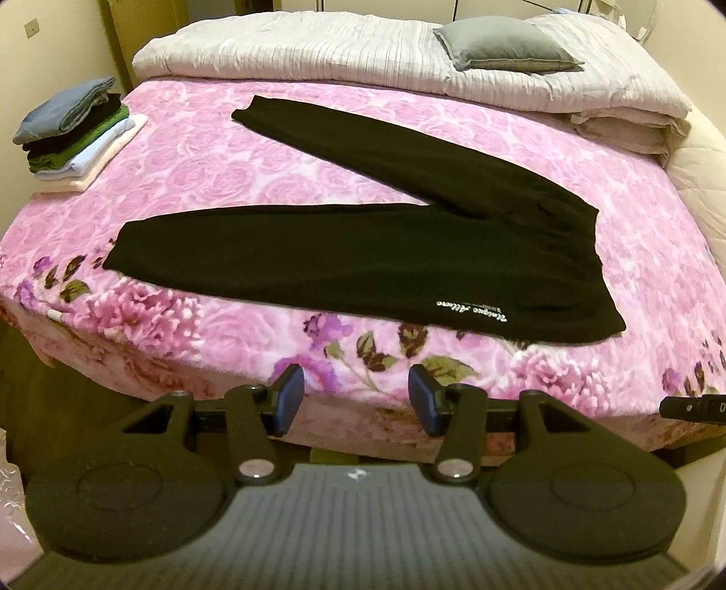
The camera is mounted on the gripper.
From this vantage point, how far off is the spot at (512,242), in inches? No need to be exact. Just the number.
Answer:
21
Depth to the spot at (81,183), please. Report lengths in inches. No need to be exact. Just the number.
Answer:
23
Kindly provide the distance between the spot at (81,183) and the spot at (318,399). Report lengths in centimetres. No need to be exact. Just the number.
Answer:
75
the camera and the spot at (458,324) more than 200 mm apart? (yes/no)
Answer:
Yes.
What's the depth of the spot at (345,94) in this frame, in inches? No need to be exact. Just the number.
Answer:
32
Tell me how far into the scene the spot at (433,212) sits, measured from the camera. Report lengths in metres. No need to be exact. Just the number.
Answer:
0.57
